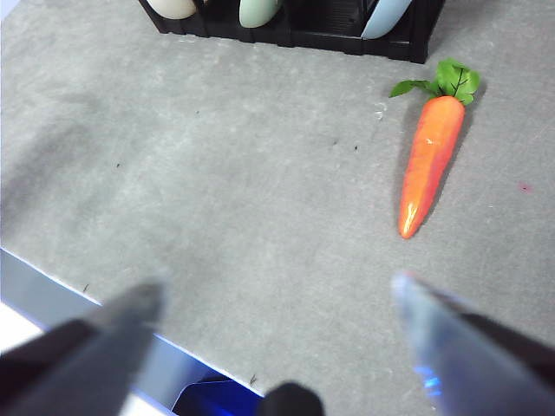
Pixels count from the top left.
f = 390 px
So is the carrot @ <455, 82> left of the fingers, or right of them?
Right, judging by the image.
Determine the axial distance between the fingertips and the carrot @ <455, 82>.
Around 28.6 centimeters forward.
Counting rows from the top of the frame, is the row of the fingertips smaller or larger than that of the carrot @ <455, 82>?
The row number is larger for the fingertips.
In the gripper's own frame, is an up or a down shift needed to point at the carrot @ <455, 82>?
It's up.
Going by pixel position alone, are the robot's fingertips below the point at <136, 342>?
No.
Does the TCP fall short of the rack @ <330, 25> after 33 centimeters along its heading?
yes
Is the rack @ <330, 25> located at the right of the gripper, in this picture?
yes
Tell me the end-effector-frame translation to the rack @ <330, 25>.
Go 5.8 centimeters right, 10.6 centimeters up and 41.7 centimeters forward.
